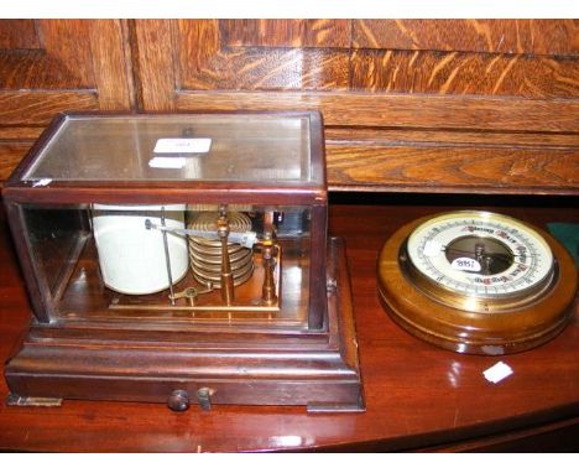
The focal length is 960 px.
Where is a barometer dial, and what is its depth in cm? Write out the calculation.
Position in the image: (479, 260)
Endpoints: (401, 253), (554, 268)
Size in the image = √((554 − 401)² + (268 − 253)²) = 154 px
Real size ≈ 16.4 cm
Depth = focal length × real size / size in the image = 960 × 16.4 / 154 = 102.2 cm
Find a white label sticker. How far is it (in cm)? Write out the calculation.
Position in the image: (183, 145)
Endpoints: (155, 145), (210, 144)
Size in the image = √((210 − 155)² + (145 − 144)²) = 55 px
Real size ≈ 5.5 cm
Depth = focal length × real size / size in the image = 960 × 5.5 / 55 = 96.0 cm
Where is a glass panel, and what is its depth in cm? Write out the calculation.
Position in the image: (180, 255)
Endpoints: (34, 258), (308, 268)
Size in the image = √((308 − 34)² + (268 − 258)²) = 274 px
Real size ≈ 27.5 cm
Depth = focal length × real size / size in the image = 960 × 27.5 / 274 = 96.4 cm
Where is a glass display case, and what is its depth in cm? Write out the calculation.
Position in the image: (182, 264)
Endpoints: (9, 217), (350, 308)
Size in the image = √((350 − 9)² + (308 − 217)²) = 353 px
Real size ≈ 34.7 cm
Depth = focal length × real size / size in the image = 960 × 34.7 / 353 = 94.4 cm
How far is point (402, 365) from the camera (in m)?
0.996
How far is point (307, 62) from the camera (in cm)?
98.9
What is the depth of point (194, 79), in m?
1.004
